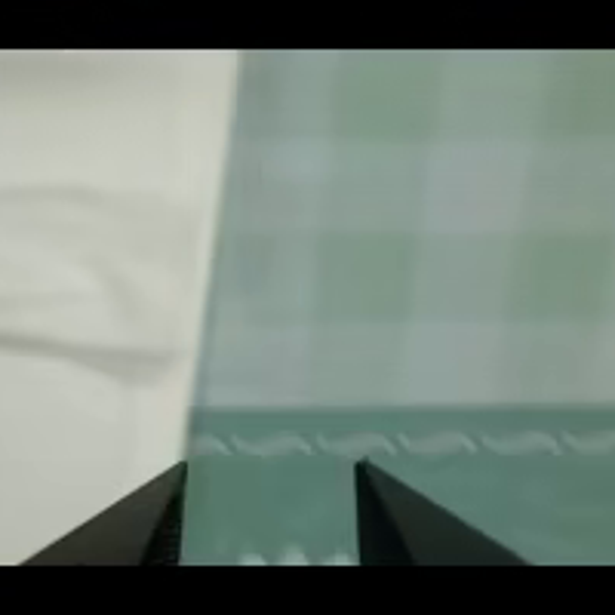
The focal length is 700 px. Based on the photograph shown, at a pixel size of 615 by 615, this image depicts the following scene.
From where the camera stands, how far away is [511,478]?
0.313m

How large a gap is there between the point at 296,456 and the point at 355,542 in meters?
0.049

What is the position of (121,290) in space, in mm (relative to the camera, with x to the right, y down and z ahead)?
(-76, -7, 285)

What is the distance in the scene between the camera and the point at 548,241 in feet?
0.965

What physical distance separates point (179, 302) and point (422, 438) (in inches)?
4.70

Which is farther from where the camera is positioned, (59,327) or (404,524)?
(59,327)

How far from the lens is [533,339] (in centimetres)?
30.1

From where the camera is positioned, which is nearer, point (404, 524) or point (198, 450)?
point (404, 524)

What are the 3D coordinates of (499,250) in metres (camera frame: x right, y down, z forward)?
(0.078, -0.023, 0.294)

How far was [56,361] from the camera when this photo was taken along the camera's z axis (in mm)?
288

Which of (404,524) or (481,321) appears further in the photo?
(481,321)

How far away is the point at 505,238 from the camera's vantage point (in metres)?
0.293

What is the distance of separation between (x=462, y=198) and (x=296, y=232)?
0.222ft

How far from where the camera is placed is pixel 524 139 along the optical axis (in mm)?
287

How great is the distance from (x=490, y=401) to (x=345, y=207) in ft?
0.339

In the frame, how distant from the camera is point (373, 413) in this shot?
0.302 meters

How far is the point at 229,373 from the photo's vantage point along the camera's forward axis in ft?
0.965

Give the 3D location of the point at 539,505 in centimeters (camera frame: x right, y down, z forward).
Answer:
(10.3, 8.9, 31.7)

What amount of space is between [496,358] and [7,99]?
22.3cm

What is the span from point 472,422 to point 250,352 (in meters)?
0.100

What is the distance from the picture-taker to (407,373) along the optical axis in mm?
300
